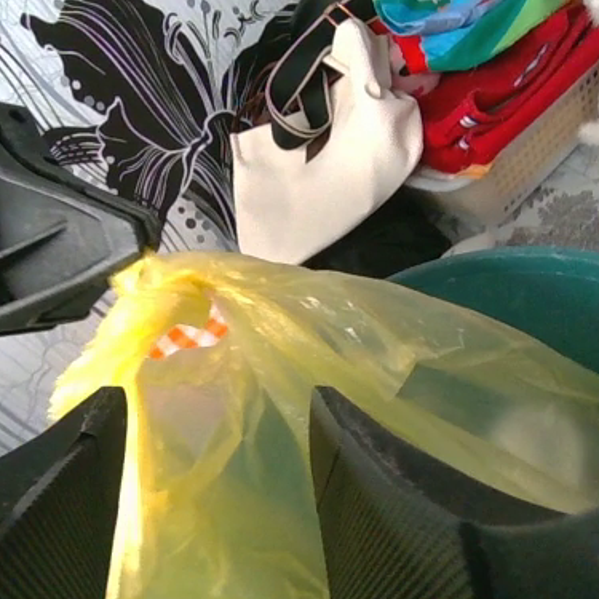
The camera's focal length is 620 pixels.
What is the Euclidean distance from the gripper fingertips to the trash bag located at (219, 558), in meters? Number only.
0.098

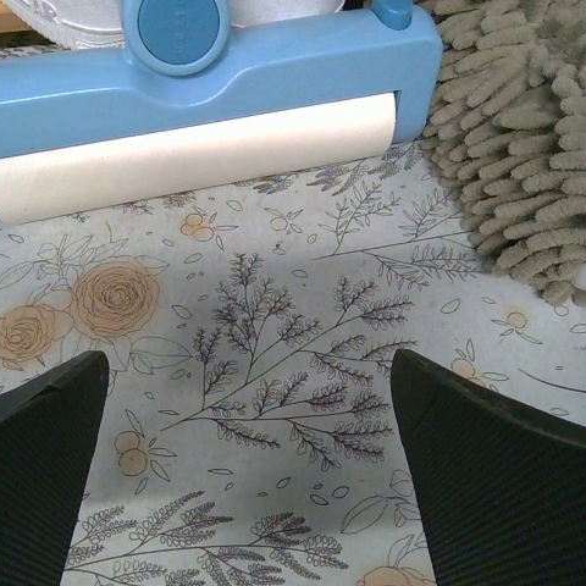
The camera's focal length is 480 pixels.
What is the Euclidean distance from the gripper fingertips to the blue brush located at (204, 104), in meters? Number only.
0.109

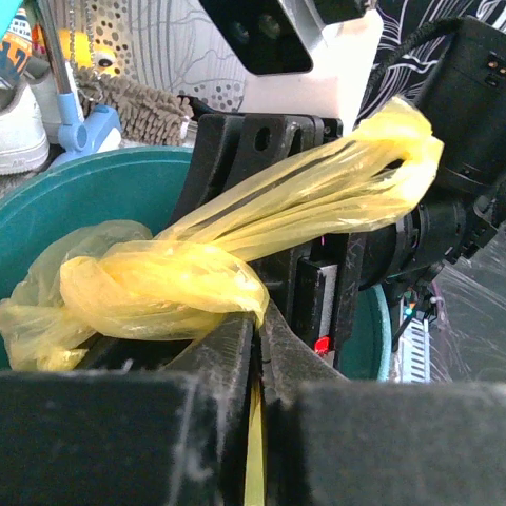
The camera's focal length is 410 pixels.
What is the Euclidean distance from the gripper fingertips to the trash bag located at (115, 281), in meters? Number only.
0.050

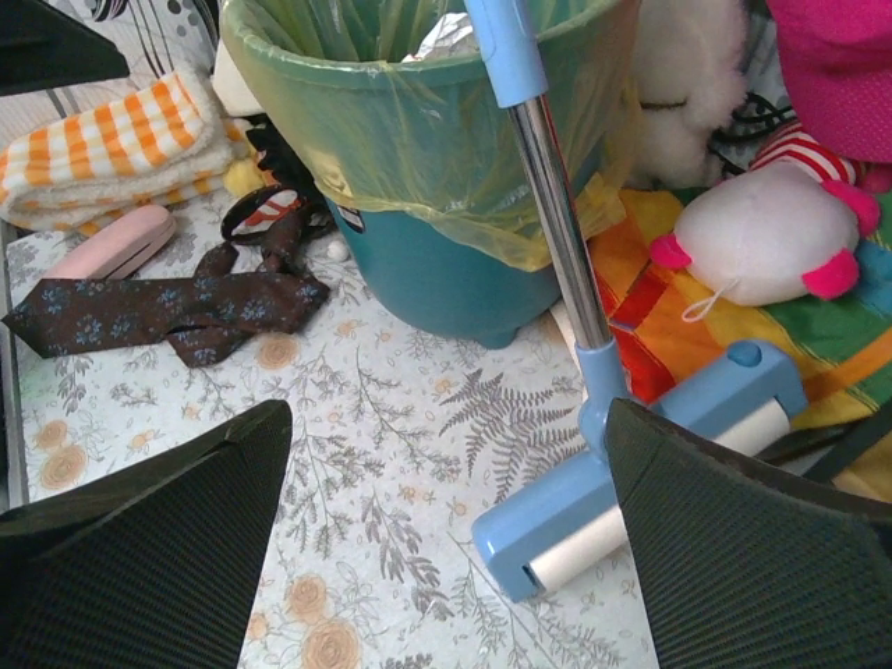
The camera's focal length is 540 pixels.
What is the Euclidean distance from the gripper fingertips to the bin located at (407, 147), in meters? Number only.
0.182

